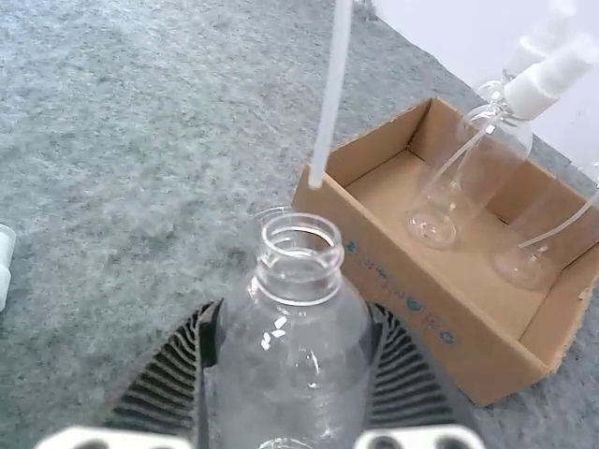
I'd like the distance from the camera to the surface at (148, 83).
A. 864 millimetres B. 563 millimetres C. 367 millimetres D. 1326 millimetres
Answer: C.
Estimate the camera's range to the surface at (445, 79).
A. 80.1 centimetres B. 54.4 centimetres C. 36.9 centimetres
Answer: B.
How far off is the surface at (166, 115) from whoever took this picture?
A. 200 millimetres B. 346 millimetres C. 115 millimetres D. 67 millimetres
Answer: B.
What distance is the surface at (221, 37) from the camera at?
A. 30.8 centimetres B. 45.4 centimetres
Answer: B.
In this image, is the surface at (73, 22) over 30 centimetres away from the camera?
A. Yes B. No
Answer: A.
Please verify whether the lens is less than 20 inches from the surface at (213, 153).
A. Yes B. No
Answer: A.
